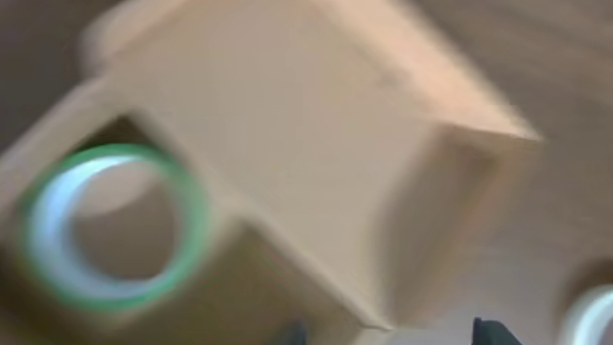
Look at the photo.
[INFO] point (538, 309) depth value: 41 centimeters.
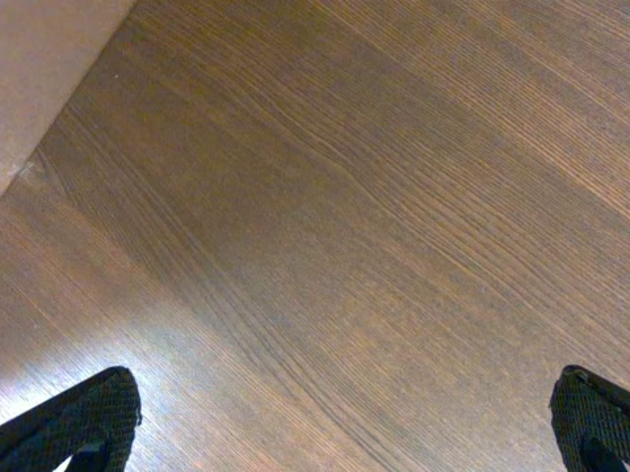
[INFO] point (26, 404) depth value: 43 centimeters.
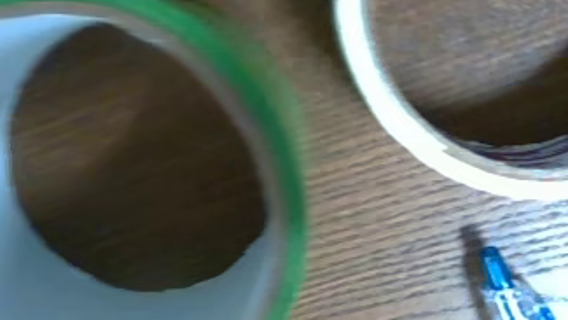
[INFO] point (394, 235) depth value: 15 centimeters.
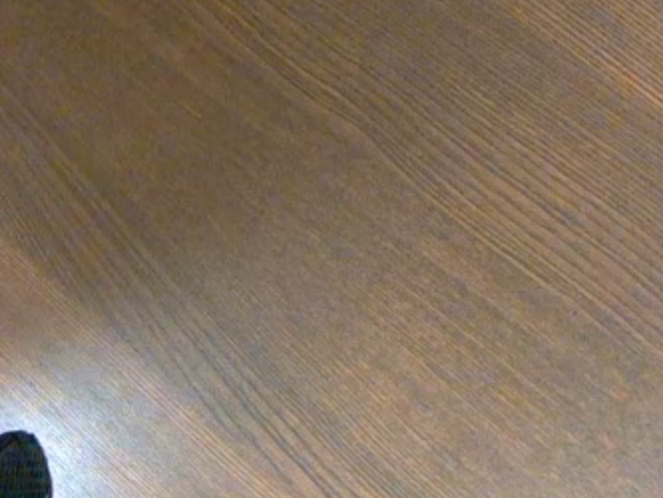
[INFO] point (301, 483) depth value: 36 centimeters.
